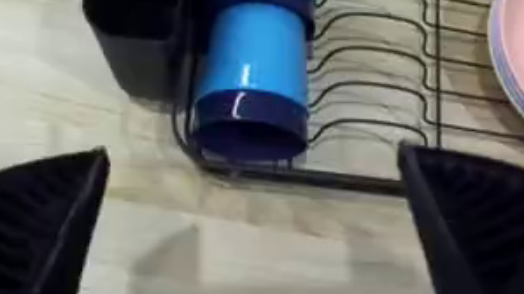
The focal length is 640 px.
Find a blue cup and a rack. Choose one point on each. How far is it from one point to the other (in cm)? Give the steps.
Blue cup: at (249, 104), depth ≈ 37.8 cm
Rack: at (405, 86), depth ≈ 49.9 cm
Gap across the image ≈ 12.3 cm
Depth gap = 49.9 − 37.8 = 12.1 cm
Straight-line distance = √(gap across the image² + depth gap²) = √(12.3² + 12.1²) = 17.3 cm
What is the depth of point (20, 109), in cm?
45.5
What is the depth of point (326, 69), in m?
0.50
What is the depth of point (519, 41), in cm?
48.3
